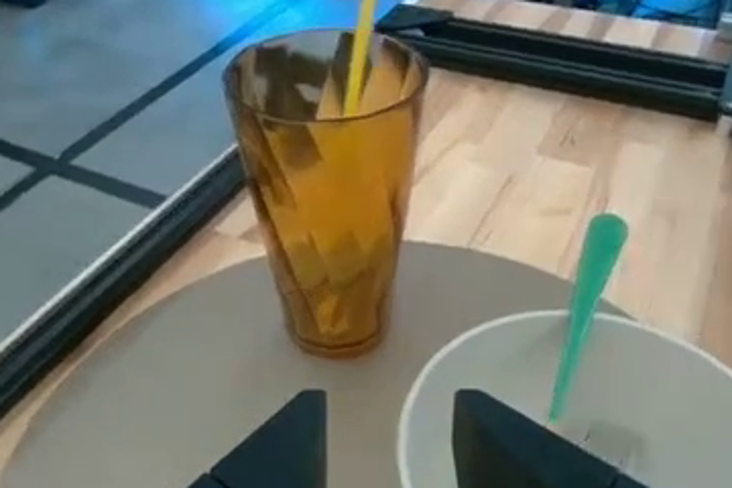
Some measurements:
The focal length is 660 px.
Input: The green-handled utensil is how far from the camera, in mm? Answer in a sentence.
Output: The image puts the green-handled utensil at a depth of 297mm.
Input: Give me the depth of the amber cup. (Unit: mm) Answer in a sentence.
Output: The estimated depth of the amber cup from the camera is 283mm.
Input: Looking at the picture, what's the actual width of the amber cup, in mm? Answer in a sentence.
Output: The physical width of the amber cup comes out to 75mm.
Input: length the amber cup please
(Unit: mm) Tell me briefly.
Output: The longest visible dimension of the amber cup is 160mm.
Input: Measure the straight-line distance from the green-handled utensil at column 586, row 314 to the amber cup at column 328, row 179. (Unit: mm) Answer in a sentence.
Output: The vector from the green-handled utensil to the amber cup has a length of 131mm.
